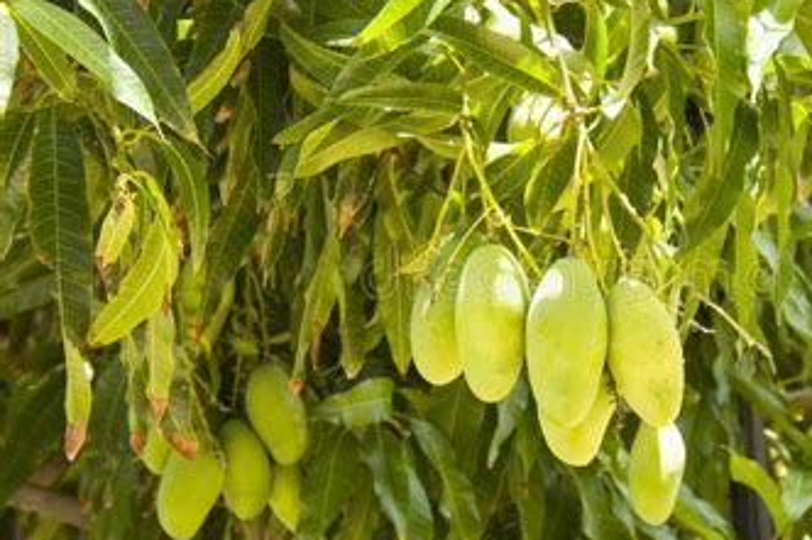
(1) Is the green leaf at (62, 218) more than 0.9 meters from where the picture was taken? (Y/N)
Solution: Y
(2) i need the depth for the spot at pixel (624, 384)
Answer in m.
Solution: about 1.95 meters
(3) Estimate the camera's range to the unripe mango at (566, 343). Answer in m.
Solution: about 1.90 meters
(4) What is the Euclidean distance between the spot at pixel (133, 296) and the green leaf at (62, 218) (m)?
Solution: about 0.09 meters
